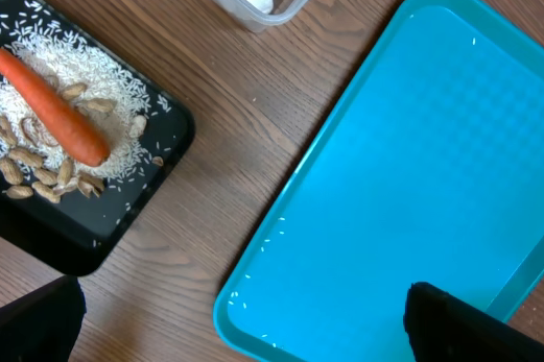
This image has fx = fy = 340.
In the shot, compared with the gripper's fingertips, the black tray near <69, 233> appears higher.
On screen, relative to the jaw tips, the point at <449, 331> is lower.
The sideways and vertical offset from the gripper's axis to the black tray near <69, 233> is 6.8 inches to the left and 4.8 inches down.
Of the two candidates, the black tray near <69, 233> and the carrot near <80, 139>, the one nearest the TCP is the carrot.
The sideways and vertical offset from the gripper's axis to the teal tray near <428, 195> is 7.5 inches to the right and 4.0 inches down.
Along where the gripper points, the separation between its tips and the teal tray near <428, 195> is 9.3 inches.
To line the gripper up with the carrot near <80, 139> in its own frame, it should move 5.3 inches to the left and 0.9 inches down.
